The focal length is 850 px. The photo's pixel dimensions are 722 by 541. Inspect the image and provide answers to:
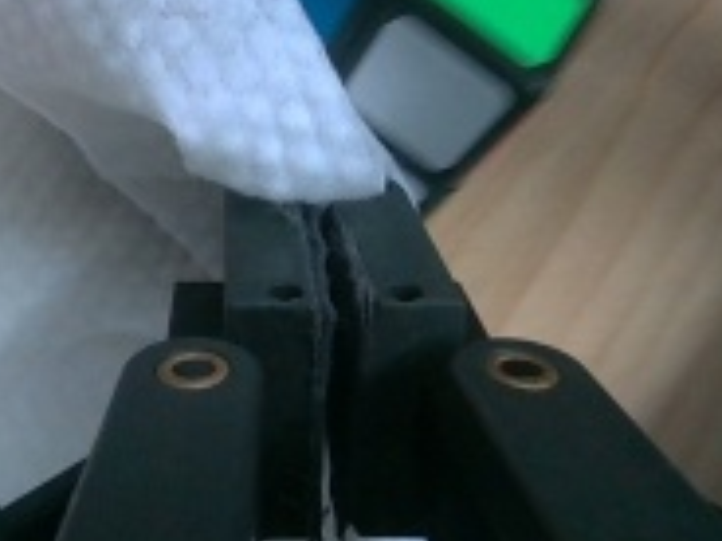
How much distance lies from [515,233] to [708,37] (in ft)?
0.273

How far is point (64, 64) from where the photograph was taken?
8.0 cm

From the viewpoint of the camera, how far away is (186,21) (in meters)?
0.077

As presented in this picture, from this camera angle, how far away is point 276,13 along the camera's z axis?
0.079 meters

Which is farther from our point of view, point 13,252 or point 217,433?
point 13,252

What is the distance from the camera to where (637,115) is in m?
0.178

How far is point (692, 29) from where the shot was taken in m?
0.199

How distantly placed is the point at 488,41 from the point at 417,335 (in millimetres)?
32

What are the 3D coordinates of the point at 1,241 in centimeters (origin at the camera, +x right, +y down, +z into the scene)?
(-4.4, -0.3, 9.9)

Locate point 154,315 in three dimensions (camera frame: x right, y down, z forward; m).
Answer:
(-0.025, 0.006, 0.102)

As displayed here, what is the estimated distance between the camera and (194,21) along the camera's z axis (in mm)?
77

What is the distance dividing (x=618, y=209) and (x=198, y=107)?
0.106m

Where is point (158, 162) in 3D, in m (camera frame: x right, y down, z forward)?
(-0.021, -0.011, 0.088)

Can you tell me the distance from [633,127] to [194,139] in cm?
12.1

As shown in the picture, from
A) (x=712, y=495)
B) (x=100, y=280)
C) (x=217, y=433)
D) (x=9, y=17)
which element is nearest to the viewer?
(x=217, y=433)

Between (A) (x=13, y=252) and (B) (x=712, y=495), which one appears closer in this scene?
(A) (x=13, y=252)

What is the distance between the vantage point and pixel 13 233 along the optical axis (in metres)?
0.099

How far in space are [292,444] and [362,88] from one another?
3.6 centimetres

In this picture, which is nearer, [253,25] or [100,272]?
[253,25]

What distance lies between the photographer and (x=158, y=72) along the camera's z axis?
3.03 inches

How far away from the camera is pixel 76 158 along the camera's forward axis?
0.106 meters

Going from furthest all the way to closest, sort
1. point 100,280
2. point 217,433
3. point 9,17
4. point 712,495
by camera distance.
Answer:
point 712,495 > point 100,280 > point 9,17 > point 217,433

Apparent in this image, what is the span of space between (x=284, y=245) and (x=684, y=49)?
145mm
